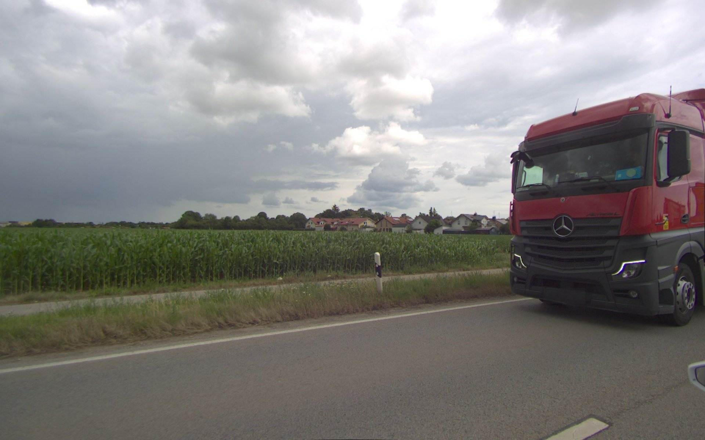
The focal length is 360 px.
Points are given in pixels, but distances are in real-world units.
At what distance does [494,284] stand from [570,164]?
10.8 ft

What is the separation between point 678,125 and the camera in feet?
20.1

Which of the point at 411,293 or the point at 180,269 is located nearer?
the point at 411,293

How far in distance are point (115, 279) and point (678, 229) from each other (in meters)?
14.1

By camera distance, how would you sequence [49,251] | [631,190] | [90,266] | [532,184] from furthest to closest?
1. [90,266]
2. [49,251]
3. [532,184]
4. [631,190]

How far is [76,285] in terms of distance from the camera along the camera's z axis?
35.7 feet

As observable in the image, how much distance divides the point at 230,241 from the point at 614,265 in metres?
11.4

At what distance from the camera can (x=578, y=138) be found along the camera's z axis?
22.2ft

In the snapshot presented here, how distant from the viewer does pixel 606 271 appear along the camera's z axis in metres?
6.11

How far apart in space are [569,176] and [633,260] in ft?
9.09

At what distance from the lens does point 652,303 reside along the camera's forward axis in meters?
5.68

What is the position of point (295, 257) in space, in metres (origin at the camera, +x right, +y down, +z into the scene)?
(-2.25, 1.26, 13.51)

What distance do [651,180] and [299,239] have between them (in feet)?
37.6

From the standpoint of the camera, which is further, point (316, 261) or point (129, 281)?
point (316, 261)

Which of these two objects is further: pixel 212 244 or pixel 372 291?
pixel 212 244

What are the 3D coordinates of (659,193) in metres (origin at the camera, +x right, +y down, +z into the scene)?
(4.78, -0.44, 5.69)

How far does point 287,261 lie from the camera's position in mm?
13418

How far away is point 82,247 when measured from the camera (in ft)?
34.2

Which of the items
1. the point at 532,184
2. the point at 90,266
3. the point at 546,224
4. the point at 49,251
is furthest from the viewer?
the point at 90,266

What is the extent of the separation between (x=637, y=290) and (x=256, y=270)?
10642mm

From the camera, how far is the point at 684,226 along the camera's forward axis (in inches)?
239

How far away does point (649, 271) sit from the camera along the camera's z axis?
570 cm

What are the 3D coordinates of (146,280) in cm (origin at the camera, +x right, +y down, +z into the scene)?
(-586, 155, 1013)
